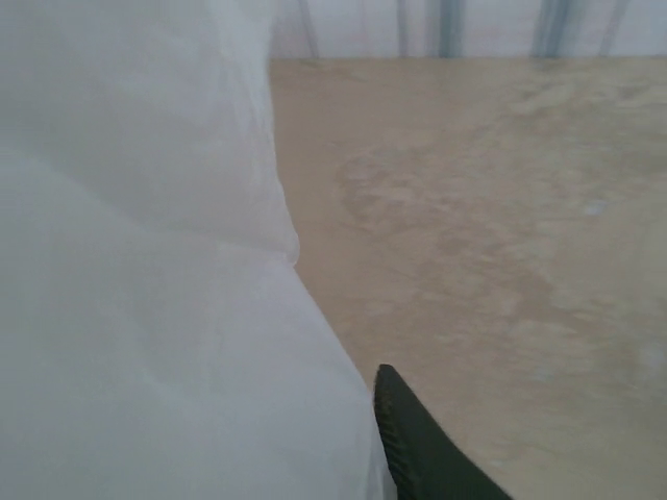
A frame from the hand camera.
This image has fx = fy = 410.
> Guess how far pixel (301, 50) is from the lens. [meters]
roughly 0.405 m
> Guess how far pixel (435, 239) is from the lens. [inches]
roughly 10.7 in
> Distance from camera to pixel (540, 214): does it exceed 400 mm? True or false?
false
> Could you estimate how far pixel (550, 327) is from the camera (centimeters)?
roughly 22.8 cm
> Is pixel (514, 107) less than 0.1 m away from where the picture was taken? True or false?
false
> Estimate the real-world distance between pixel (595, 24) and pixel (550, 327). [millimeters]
roughly 245 mm
